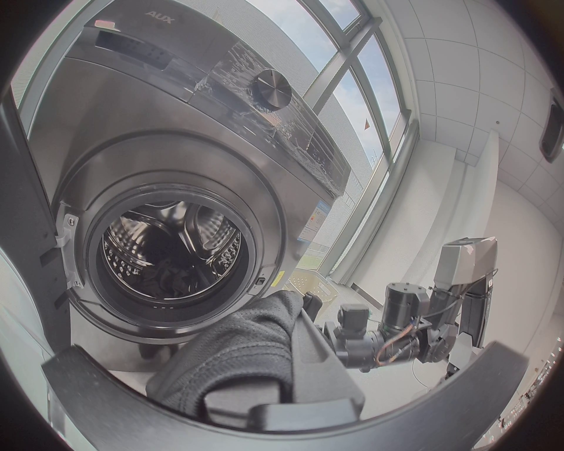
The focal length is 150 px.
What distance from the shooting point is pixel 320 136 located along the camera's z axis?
0.268 metres

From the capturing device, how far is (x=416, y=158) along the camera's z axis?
1726 millimetres

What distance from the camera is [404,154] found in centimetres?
175.0

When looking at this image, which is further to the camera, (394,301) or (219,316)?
(219,316)

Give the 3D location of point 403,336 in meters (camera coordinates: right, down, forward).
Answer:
(0.155, 0.141, 0.133)

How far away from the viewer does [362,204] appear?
1915 millimetres

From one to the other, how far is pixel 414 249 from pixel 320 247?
1.374m

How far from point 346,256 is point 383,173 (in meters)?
1.293

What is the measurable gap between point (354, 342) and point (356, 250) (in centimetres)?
208.1

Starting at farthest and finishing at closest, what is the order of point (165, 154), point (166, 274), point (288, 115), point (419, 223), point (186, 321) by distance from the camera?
point (419, 223), point (166, 274), point (186, 321), point (288, 115), point (165, 154)

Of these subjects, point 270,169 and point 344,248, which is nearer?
point 270,169

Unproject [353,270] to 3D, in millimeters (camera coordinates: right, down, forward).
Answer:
(1058, 677, 2103)

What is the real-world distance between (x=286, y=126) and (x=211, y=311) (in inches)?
16.34

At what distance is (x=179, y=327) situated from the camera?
27.5 centimetres

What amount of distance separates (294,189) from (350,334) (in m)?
0.256

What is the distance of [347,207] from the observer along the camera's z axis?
5.992 feet

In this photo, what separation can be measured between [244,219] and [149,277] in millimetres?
348

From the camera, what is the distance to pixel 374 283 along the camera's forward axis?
1.979 metres

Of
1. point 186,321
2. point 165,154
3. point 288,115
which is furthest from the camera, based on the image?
point 186,321

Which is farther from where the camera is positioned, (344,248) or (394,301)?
(344,248)

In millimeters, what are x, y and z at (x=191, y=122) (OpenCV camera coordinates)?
(-108, -123, 144)

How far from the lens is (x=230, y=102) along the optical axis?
0.154 m

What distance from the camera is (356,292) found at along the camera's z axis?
2.067 m
